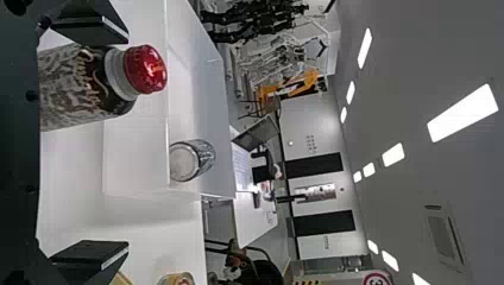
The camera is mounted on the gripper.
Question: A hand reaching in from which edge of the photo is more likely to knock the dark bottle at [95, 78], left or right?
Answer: Left.

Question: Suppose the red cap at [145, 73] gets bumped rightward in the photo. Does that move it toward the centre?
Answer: Yes.

